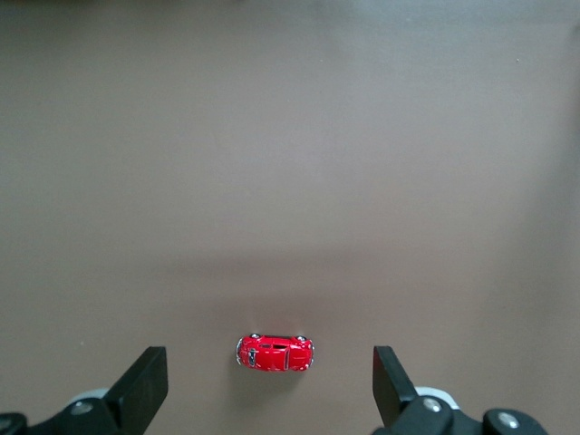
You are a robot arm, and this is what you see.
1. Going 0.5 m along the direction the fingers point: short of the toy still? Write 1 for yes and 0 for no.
0
